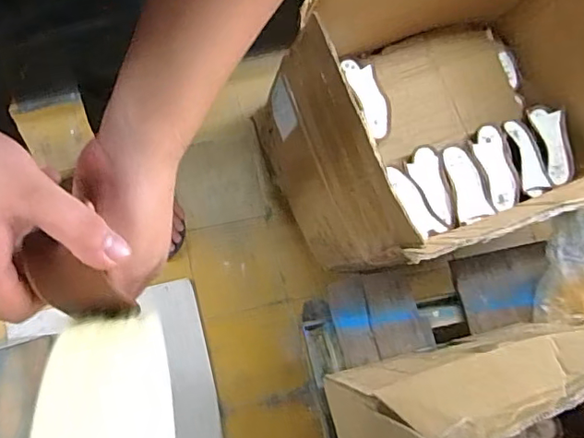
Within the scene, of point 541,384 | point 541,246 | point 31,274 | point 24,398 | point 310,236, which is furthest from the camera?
point 310,236

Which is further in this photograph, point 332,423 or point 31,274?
point 332,423

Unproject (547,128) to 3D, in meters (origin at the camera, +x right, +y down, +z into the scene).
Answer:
(0.568, -0.219, 1.371)

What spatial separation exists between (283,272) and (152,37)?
3.241 feet

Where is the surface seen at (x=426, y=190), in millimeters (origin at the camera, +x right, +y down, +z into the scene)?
(280, -70, 1268)

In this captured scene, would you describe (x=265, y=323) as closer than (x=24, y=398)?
No

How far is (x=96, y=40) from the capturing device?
473mm

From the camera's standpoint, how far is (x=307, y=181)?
1.094m

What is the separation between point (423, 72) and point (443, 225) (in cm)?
38.0

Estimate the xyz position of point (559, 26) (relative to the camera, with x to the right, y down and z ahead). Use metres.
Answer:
(0.570, -0.434, 1.294)

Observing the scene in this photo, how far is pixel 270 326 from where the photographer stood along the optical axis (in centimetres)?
126.8

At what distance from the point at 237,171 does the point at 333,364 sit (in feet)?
1.708

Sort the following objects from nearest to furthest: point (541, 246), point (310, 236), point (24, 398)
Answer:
1. point (24, 398)
2. point (541, 246)
3. point (310, 236)

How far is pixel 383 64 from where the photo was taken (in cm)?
128.1

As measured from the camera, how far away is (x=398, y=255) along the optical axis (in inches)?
37.40

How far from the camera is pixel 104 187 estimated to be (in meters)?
0.348

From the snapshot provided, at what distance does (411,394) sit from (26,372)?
0.672 meters

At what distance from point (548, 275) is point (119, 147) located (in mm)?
905

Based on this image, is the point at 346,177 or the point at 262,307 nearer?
the point at 346,177

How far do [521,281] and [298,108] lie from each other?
499mm

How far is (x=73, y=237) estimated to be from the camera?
28.4 centimetres

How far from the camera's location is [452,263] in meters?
1.094

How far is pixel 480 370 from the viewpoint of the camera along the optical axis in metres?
0.742
